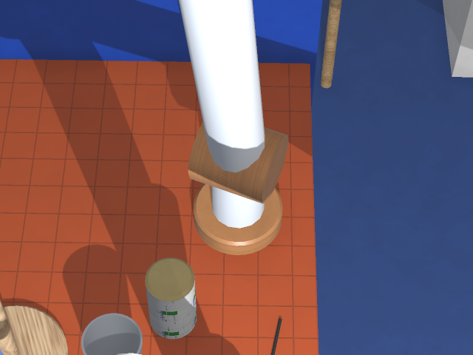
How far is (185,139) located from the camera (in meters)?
1.760

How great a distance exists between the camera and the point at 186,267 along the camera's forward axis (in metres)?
1.492

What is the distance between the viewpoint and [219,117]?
135.6 centimetres

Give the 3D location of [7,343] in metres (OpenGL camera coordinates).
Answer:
(-0.305, -0.220, -1.482)

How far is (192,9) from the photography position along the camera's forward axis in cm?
114.6

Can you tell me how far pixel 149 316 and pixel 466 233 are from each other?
48.99 inches

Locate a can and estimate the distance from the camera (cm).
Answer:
(171,297), 146.7 cm

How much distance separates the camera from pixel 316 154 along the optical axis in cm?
273.3

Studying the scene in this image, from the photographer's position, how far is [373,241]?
2.596 m

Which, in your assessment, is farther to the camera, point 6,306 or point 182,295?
point 6,306

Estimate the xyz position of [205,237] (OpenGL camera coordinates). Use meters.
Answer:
(-0.046, -0.087, -1.637)

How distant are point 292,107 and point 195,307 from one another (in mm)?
414

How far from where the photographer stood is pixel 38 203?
1.691 m

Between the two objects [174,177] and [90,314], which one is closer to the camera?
[90,314]

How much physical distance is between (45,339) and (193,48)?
1.748 ft

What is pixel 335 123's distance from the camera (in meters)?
2.786

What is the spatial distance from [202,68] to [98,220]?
0.488 m
